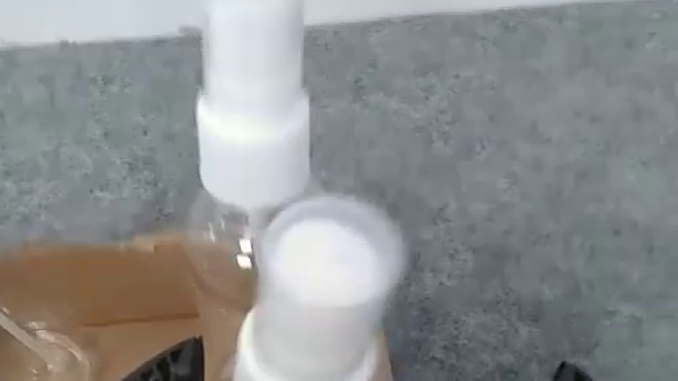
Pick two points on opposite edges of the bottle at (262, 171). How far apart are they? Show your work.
Actual span ≈ 2.5 cm
Opposite edges: (200, 167), (309, 175)
Apparent span = sqrt((309 - 200)^2 + (175 - 167)^2) = 109 px
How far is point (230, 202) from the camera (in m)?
0.134
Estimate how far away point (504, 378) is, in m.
0.219
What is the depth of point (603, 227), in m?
0.252
